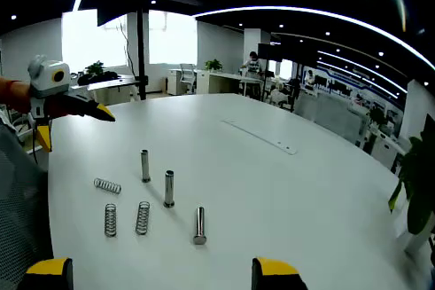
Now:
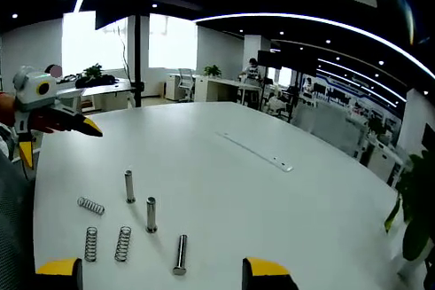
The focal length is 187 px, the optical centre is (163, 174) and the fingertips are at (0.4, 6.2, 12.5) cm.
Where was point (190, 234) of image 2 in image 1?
[206, 208]
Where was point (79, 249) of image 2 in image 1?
[98, 226]
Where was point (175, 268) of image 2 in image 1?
[196, 236]
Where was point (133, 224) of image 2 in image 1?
[151, 200]
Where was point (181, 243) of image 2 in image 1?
[198, 215]
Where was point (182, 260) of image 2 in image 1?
[201, 229]
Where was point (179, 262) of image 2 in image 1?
[199, 231]
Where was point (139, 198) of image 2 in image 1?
[154, 177]
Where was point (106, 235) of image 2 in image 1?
[124, 211]
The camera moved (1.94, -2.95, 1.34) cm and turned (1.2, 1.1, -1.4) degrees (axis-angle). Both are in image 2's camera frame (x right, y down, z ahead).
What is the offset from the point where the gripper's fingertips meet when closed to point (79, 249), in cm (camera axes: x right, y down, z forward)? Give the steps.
In image 1: (98, 226)
Lens distortion: too large to triangulate
Depth by eye ≈ 22.8 cm
Right of the camera ≈ -11.8 cm
Down from the camera ≈ 10.6 cm
Offset = (right, down, depth) − fingertips = (-11.8, 10.6, 22.8) − (0.4, 6.2, 12.5) = (-12.2, 4.4, 10.3) cm
Would closing now pinch that exact spot? no
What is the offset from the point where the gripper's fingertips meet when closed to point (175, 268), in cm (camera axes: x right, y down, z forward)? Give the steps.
In image 1: (196, 236)
Lens distortion: too large to triangulate
Depth by eye ≈ 20.5 cm
Right of the camera ≈ 1.5 cm
Down from the camera ≈ 11.3 cm
Offset = (right, down, depth) − fingertips = (1.5, 11.3, 20.5) − (0.4, 6.2, 12.5) = (1.1, 5.1, 8.0) cm
Would closing now pinch that exact spot? no
